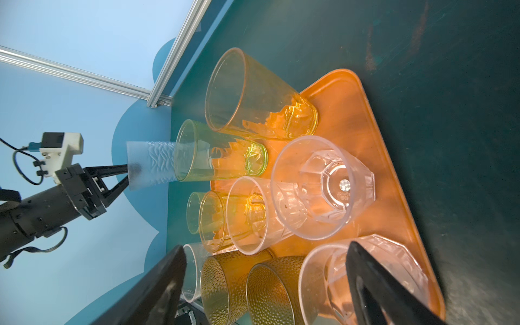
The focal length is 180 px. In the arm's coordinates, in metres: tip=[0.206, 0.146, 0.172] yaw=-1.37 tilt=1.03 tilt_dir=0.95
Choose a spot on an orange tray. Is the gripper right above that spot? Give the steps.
Orange tray: pixel (347, 124)
Spot straight below the gripper: (330, 232)
Error right in the image ≈ -0.015 m (measured parallel to the ground, though from here the point appears right of the landing spot)
Error up in the image ≈ 0.107 m
Image right, in the arm's axes = (cos(yaw), sin(yaw)) = (cos(-1.37), sin(-1.37)) = (0.199, -0.980)
Image up, in the arm's axes = (-sin(yaw), cos(yaw)) = (0.980, 0.199)
Move = error right · image right + error up · image up = -0.015 · (0.199, -0.980) + 0.107 · (0.980, 0.199) = (0.102, 0.036) m
New position = tip + move = (0.206, 0.146) + (0.102, 0.036) = (0.308, 0.182) m
Distance to move = √(0.102² + 0.036²) = 0.108 m
Lined up (within 0.02 m)? 0.108 ≥ 0.02, so no
